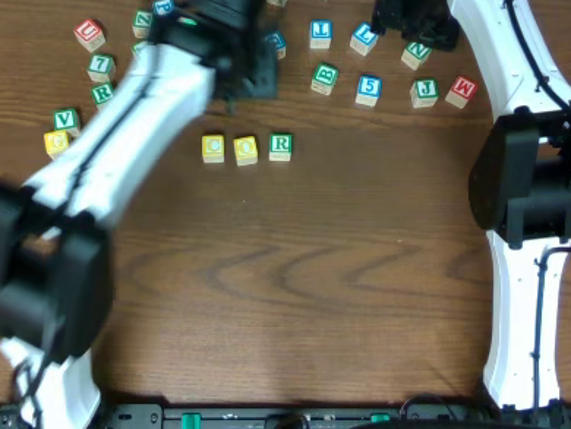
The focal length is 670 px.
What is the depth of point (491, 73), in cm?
62.4
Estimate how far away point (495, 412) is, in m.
0.694
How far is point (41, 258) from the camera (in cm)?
50.2
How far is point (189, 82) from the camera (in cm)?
54.9
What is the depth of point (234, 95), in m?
0.757
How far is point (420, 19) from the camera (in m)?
0.812
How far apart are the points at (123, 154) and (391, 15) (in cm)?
47.7
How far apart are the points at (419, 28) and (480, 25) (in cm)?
20.4
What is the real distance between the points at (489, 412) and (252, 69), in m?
0.445
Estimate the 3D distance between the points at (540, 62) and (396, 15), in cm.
28.0
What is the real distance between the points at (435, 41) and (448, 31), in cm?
2.0
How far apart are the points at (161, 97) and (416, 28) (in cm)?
43.0
